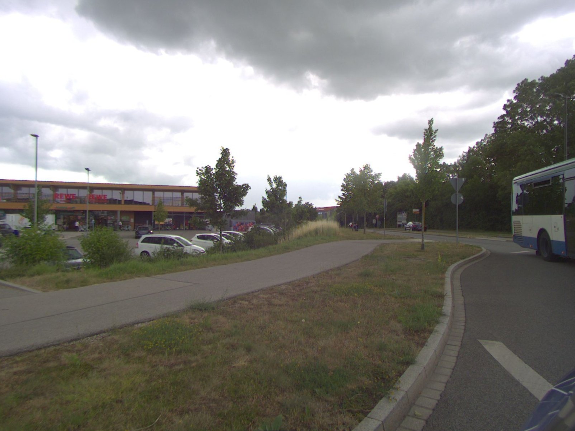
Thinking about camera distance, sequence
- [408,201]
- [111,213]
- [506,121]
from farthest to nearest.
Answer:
[408,201] > [111,213] > [506,121]

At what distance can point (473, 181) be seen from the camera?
45865mm

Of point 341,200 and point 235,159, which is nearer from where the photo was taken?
point 235,159

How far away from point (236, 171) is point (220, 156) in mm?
1718

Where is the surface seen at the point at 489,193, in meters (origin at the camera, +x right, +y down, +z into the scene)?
(24.43, -2.56, 43.98)

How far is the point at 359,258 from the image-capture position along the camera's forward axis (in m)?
11.6

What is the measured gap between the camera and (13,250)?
1153 cm

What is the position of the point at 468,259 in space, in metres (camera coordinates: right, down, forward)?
(5.74, 1.35, 11.52)

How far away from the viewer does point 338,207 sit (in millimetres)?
38652

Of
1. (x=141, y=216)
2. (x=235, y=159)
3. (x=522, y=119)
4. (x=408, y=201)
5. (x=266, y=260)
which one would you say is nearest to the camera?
(x=266, y=260)

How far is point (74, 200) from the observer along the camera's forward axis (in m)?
62.1

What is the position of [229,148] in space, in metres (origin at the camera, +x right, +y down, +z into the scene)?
(-3.13, -3.47, 18.98)

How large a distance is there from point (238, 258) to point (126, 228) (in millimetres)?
56163

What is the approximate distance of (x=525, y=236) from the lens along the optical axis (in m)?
13.9

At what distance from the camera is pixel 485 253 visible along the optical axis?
13799 millimetres

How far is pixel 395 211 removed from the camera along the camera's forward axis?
7954 cm

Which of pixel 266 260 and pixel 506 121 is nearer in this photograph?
pixel 266 260

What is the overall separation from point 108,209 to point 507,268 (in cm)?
6332

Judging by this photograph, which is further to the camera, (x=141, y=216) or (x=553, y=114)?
(x=141, y=216)

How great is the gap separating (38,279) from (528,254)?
15453 mm

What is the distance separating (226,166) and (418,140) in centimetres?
941

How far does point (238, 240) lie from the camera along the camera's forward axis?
67.6ft

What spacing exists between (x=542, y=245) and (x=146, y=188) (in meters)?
65.7
